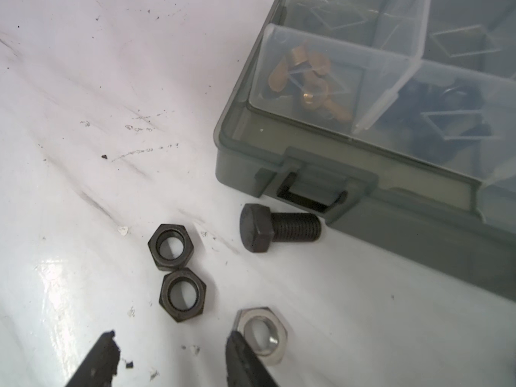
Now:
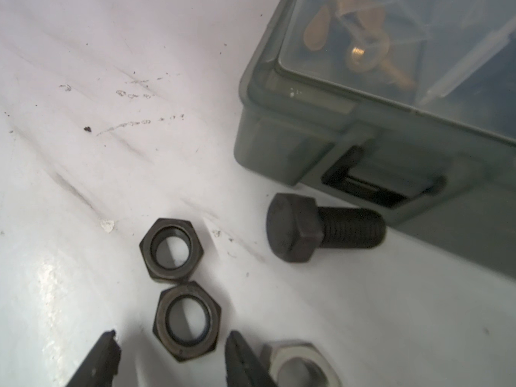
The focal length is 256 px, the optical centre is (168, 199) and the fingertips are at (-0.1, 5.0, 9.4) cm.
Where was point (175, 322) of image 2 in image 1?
[174, 296]
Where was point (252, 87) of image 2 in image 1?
[221, 135]
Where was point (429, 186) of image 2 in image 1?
[336, 198]
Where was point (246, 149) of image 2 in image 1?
[222, 172]
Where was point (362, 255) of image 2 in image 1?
[307, 246]
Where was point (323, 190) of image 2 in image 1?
[280, 200]
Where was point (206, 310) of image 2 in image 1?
[196, 287]
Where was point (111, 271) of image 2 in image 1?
[127, 263]
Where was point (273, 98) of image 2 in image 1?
[234, 143]
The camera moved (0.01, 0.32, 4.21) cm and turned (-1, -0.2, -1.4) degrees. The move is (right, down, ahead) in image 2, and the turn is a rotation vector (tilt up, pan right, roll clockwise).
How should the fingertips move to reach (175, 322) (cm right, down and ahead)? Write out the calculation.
Same point in image 1: (174, 296)
Lens distortion: small
With the camera's turn undone = (174, 296) rotated by (1, 0.2, 1.4) degrees = (173, 291)
Shift in y = 291 − 322 = -31 px
Pixels from centre = 291 − 199 = 92 px
Depth = (focal length × move down − pixels from centre × move ahead) / shift = (256 × 0.32 − 92 × 4.21) / (-31) = (81.92 − 387.32) / (-31) = -305.4 / (-31) = 9.9 cm
Right of the camera ≈ 0.3 cm
Down from the camera ≈ 4.4 cm
Offset = (right, down, depth) − fingertips = (0.3, 4.4, 9.9) − (-0.1, 5.0, 9.4) = (0.4, -0.6, 0.5) cm
If I closed now, would that point be between the fingertips? maybe
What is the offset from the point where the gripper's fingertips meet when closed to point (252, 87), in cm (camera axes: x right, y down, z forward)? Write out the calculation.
Same point in image 1: (221, 135)
Lens distortion: small
With the camera's turn undone = (221, 135) rotated by (1, 0.2, 1.4) degrees = (224, 132)
Shift in y = 132 − 87 = 45 px
Pixels from centre = 132 − 199 = -67 px
Depth = (focal length × move down − pixels from centre × move ahead) / shift = (256 × 0.32 − (-67) × 4.21) / 45 = (81.92 − (-282.07)) / 45 = 363.99 / 45 = 8.1 cm
Right of the camera ≈ 2.7 cm
Down from the camera ≈ -3.3 cm
Offset = (right, down, depth) − fingertips = (2.7, -3.3, 8.1) − (-0.1, 5.0, 9.4) = (2.8, -8.3, -1.3) cm
If I closed now, would that point be between the fingertips? no
